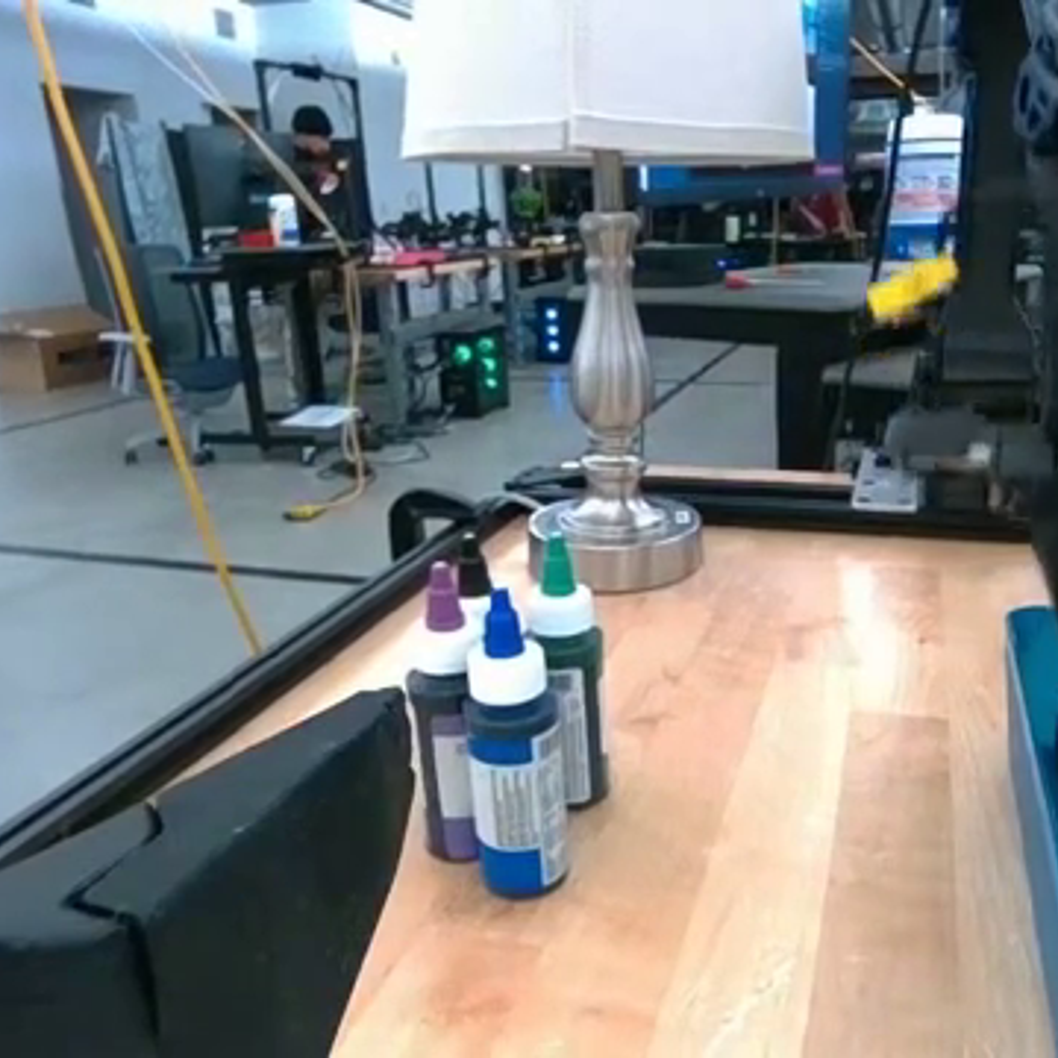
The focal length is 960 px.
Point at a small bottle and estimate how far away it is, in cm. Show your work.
Location: (568, 633)
Edges: (548, 543), (600, 799)
Span in pixels = √((600 − 548)² + (799 − 543)²) = 261 px
Actual span ≈ 11.4 cm
Distance = focal length × actual span / span in pixels = 960 × 11.4 / 261 = 41.9 cm
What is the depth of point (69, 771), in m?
1.860
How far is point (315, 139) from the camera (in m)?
3.711
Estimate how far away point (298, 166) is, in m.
3.686
